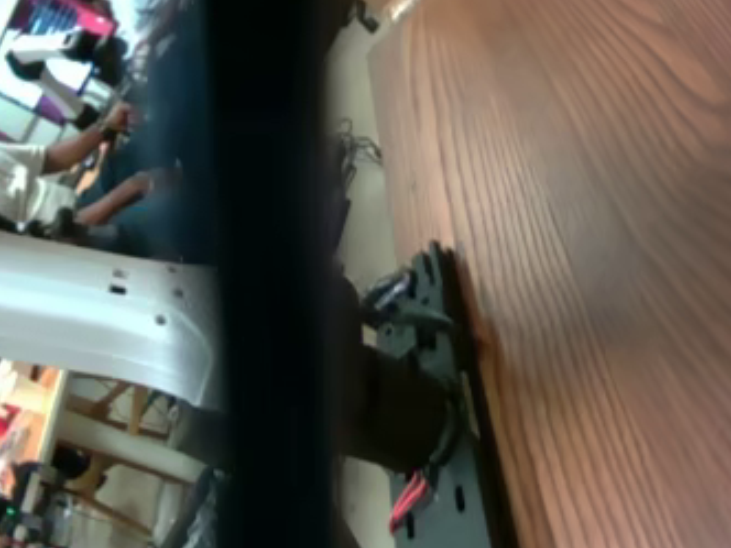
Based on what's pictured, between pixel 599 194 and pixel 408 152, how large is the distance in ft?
0.801

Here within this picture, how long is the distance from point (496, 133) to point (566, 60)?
2.85 inches

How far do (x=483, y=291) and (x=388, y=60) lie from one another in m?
0.393

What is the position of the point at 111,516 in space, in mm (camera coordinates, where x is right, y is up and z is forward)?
(-887, -844, 2430)

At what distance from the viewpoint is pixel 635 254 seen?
1.356ft

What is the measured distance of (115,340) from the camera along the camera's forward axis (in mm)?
339

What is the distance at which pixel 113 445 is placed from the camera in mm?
2226

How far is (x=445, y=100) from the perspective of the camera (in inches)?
25.79

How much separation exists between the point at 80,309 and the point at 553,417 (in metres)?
0.257

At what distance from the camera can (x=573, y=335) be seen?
0.421m

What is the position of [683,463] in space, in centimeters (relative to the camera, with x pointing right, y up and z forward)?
(14.1, -8.4, 34.1)

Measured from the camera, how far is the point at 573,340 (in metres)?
0.420

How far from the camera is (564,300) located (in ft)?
1.434

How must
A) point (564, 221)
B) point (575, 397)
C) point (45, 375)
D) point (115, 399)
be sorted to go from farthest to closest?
1. point (115, 399)
2. point (45, 375)
3. point (564, 221)
4. point (575, 397)

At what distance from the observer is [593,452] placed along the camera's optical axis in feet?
1.241

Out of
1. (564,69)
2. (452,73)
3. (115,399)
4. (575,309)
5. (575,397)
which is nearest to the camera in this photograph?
(575,397)

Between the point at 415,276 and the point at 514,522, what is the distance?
0.639 feet

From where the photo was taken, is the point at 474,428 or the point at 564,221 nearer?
the point at 474,428

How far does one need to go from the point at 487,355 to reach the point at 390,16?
52.5 centimetres

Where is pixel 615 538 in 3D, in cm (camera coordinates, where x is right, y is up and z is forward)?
(11.4, -12.2, 35.0)

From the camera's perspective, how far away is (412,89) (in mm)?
717
